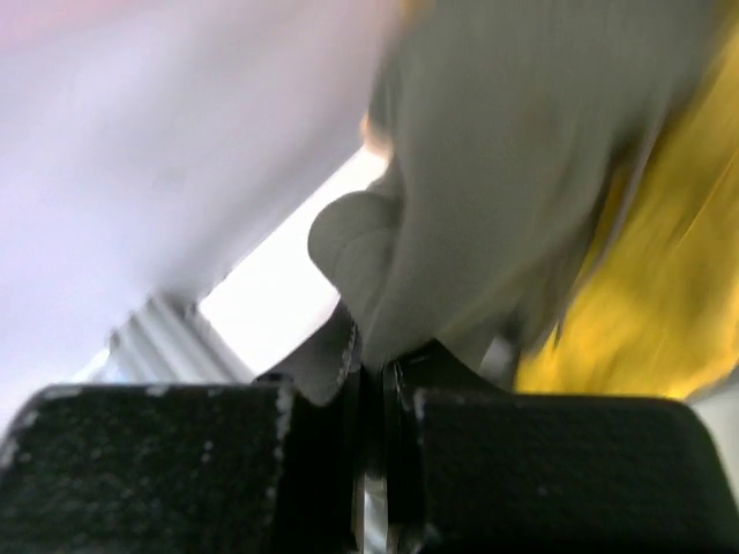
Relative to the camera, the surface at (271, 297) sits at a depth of 55.2 centimeters.
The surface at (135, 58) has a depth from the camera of 40.5 centimeters.
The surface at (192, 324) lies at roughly 57.1 centimeters from the camera.
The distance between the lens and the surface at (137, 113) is 42.9 centimeters.
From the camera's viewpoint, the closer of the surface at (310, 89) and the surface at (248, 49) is the surface at (248, 49).
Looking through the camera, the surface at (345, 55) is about 57.6 centimeters away.
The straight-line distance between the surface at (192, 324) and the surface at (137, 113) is 26.4 centimeters.
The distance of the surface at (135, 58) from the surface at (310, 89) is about 21.3 centimeters.
